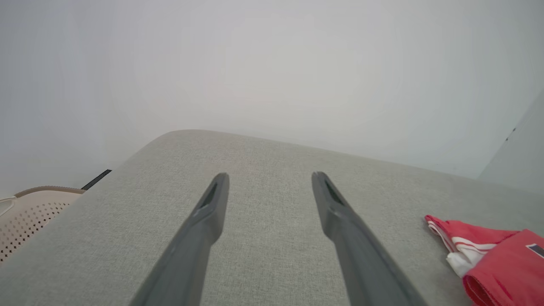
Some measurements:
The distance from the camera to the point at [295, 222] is 28cm.
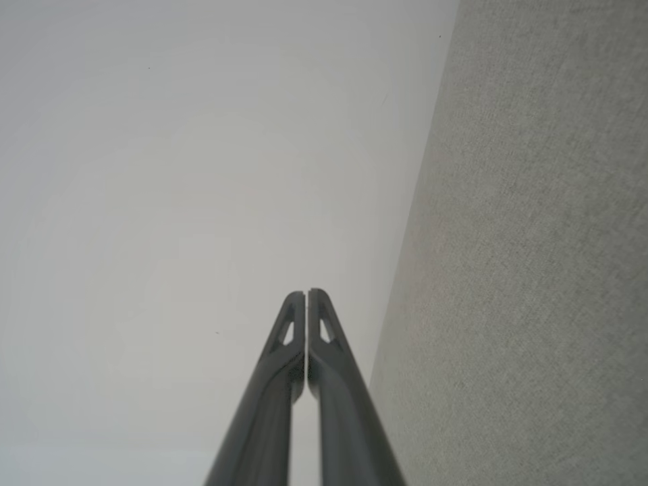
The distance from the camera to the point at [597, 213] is 16cm.
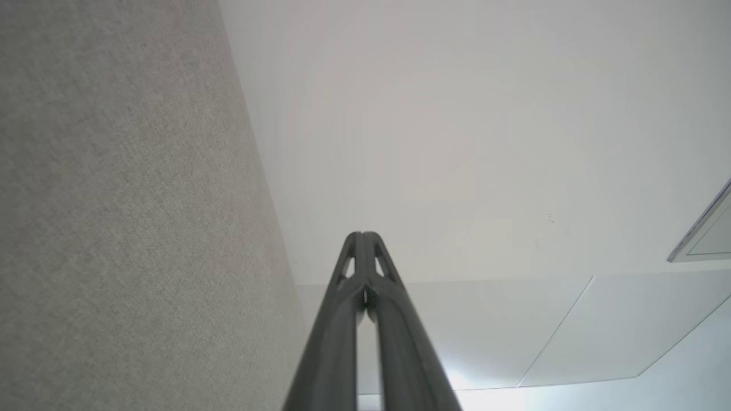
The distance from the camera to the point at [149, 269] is 18cm.
